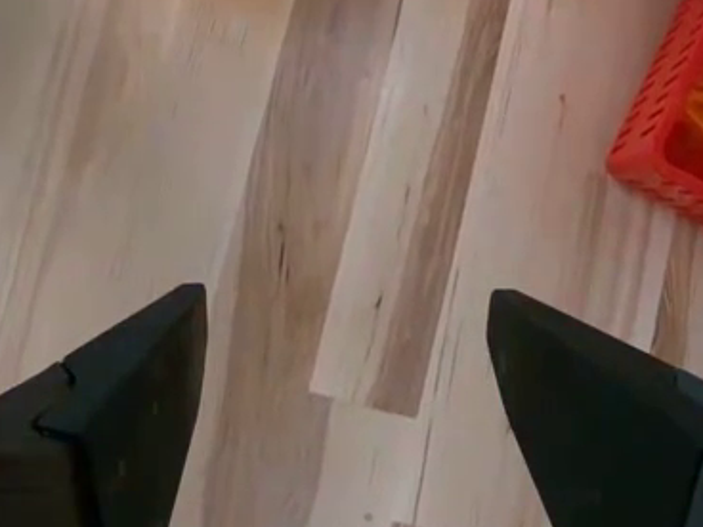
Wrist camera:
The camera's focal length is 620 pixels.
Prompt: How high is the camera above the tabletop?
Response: 24.4 cm.

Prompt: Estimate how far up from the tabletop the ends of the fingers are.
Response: 13.4 cm.

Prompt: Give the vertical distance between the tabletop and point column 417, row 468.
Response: 0.0 cm.

